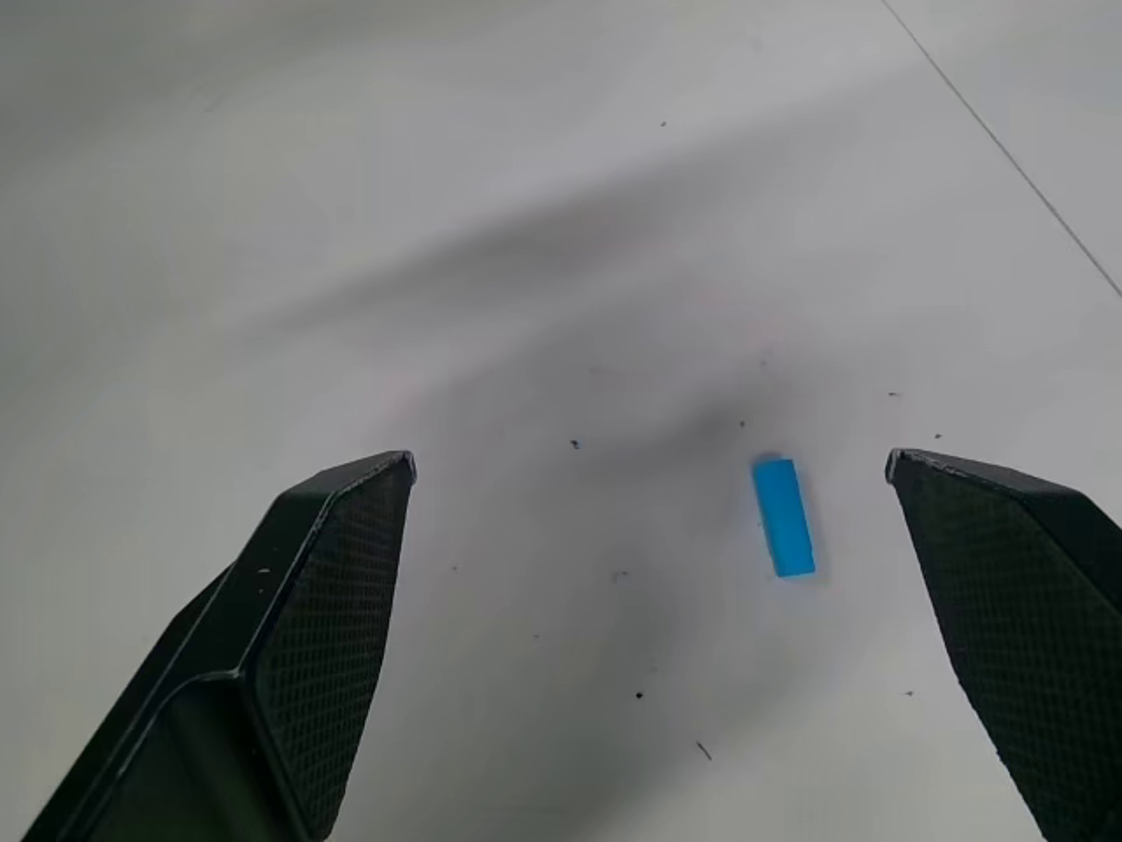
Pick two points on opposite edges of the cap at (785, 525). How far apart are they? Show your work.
Physical size ≈ 3.4 cm
Endpoints: (770, 459), (796, 574)
Size in the image = √((796 - 770)² + (574 - 459)²) = 118 px
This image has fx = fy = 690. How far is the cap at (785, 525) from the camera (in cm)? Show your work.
Depth = focal length × physical size / size in the image = 690 × 3.4 / 118 = 19.9 cm
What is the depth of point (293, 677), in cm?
6.4
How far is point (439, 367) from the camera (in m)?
0.199
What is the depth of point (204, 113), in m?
0.216
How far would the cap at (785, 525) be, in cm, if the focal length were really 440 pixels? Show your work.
Depth = focal length × physical size / size in the image = 440 × 3.4 / 118 = 12.7 cm
